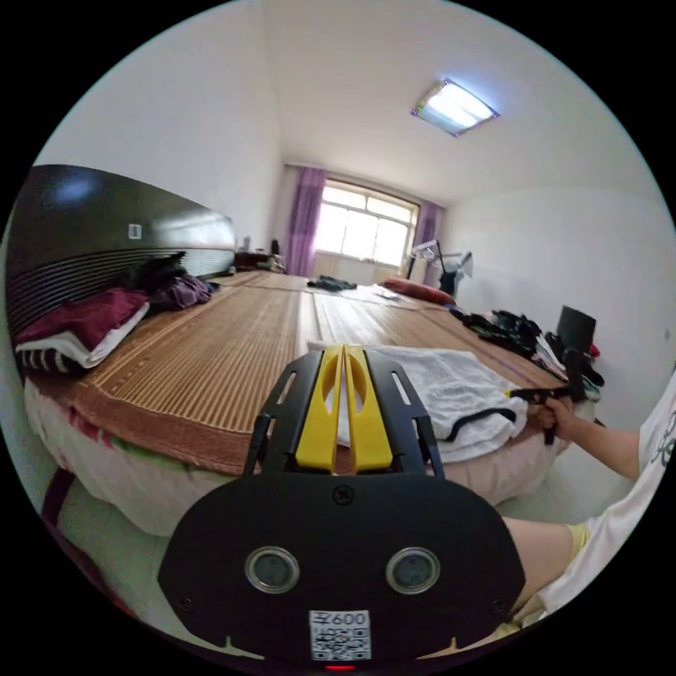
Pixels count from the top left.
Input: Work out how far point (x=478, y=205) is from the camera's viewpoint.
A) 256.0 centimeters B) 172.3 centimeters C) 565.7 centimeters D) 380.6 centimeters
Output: D)
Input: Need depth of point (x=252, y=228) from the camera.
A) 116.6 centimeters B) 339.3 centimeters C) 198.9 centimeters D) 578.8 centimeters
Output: B)
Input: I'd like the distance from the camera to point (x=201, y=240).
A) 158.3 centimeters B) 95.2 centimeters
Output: A)
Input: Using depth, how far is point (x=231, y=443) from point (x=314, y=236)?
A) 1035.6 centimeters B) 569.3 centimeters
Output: B)
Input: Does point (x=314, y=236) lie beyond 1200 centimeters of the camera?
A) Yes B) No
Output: B)
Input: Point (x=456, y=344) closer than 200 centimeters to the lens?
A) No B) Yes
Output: B)
